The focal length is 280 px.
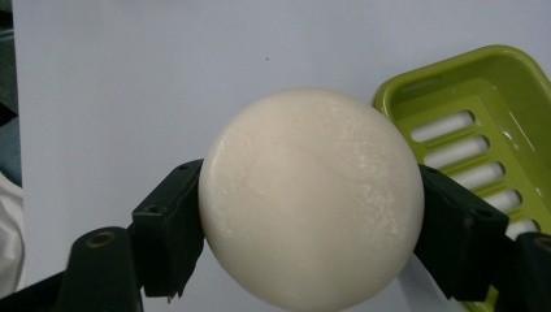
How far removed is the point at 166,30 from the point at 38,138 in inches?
4.48

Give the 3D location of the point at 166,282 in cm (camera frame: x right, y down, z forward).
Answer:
(-2.4, 2.8, 6.2)

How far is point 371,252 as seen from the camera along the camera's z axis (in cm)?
6.0

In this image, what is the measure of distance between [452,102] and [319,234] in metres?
0.161

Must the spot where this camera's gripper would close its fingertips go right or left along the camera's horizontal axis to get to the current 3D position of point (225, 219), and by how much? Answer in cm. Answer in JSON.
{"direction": "left", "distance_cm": 2.0}

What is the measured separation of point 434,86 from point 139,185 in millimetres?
186

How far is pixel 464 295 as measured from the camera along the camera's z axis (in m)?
0.065

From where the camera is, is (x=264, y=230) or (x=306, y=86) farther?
(x=306, y=86)

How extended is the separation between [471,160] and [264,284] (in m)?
0.161

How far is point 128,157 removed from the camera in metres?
0.180

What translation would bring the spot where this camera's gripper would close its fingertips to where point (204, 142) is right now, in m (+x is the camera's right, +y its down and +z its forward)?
(-0.054, -0.015, 0.070)

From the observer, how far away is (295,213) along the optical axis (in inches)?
2.44

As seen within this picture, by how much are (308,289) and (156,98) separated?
0.563 ft

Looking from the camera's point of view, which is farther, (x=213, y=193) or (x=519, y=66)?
(x=519, y=66)

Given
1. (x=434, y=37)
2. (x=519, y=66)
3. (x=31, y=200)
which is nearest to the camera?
(x=519, y=66)

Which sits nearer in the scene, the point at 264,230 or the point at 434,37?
the point at 264,230

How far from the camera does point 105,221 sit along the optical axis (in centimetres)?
16.9

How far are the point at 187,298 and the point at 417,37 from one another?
8.90 inches

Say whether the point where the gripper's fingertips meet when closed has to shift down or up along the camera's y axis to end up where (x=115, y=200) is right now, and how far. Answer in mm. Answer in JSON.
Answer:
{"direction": "down", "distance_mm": 21}

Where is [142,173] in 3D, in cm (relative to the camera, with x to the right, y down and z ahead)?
(-8.3, 1.1, 17.7)

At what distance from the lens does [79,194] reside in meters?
0.175

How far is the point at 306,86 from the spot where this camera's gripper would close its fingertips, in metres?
0.096

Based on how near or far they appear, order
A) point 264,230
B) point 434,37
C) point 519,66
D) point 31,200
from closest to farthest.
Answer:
1. point 264,230
2. point 519,66
3. point 31,200
4. point 434,37

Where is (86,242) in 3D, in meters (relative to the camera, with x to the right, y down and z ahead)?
(-0.041, 0.019, 0.061)

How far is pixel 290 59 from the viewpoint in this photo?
0.647 feet

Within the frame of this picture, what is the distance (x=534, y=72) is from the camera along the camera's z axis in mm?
149

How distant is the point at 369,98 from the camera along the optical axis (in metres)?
0.187
